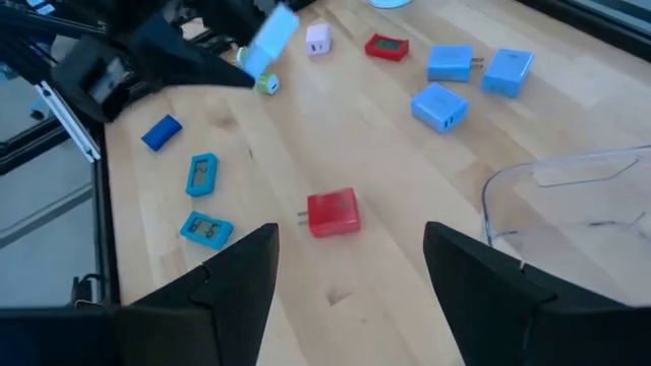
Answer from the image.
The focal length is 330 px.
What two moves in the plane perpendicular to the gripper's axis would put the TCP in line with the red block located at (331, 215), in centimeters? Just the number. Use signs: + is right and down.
(-0.4, 11.1)

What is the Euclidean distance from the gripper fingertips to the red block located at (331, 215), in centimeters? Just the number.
26.4

